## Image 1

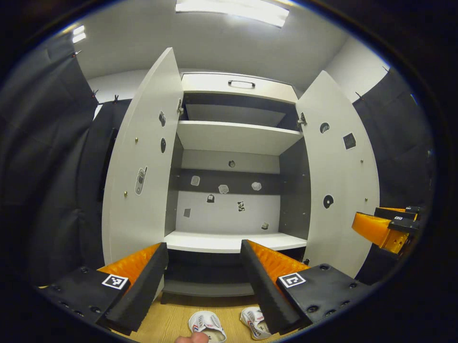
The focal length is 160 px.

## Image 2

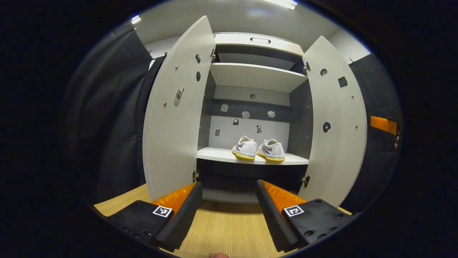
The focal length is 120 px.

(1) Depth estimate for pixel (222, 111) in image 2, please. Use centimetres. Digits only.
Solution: 68.5
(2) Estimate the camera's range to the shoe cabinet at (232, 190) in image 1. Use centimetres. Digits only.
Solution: 68.3
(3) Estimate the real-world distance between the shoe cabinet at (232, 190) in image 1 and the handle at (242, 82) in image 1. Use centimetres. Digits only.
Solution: 54.4
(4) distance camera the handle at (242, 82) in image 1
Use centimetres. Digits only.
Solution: 53.9
